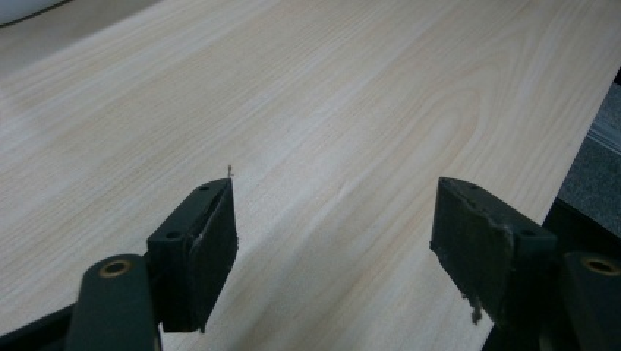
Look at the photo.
(1) I need to know: is the point at [213, 113] over 31 cm from the camera?
Solution: no
(2) Using depth, how far is the point at [353, 28] from the point at [213, 113] in centimeters?
Solution: 10.5
(3) Quick one: depth of the point at [387, 206] in centimeters?
Solution: 14.3
(4) Need depth of the point at [466, 244] from the camera. I need it in centimeters.
Solution: 8.1
